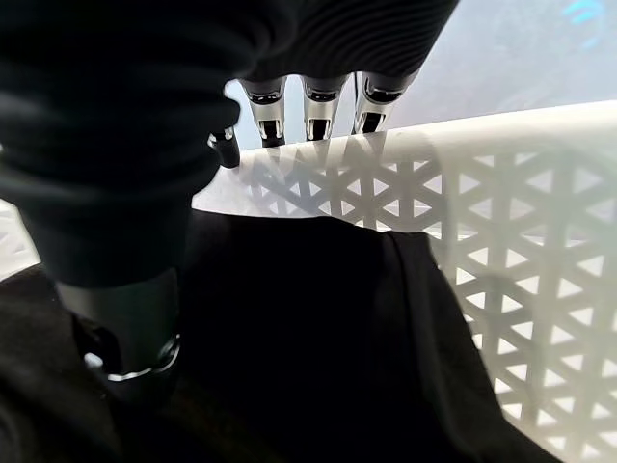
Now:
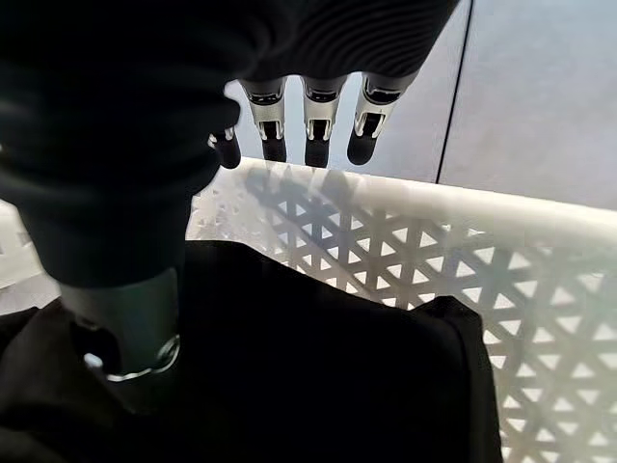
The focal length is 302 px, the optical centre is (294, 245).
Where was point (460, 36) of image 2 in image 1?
hidden
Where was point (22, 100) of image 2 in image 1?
on the gripper
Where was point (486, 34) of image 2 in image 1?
hidden
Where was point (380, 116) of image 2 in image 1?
on the gripper
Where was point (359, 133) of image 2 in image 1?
on the gripper
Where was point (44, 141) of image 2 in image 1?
on the gripper
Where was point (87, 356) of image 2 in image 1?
on the gripper
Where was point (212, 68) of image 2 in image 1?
on the gripper
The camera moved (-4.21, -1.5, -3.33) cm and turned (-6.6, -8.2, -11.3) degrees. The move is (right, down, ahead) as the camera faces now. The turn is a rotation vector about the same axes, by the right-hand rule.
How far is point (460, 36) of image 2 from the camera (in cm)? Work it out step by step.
In image 1: hidden, so can't triangulate
Depth by eye ≈ 38.2 cm
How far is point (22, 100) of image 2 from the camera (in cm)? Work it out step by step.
In image 1: it moves with the camera, so can't triangulate
Depth by eye ≈ 3.9 cm
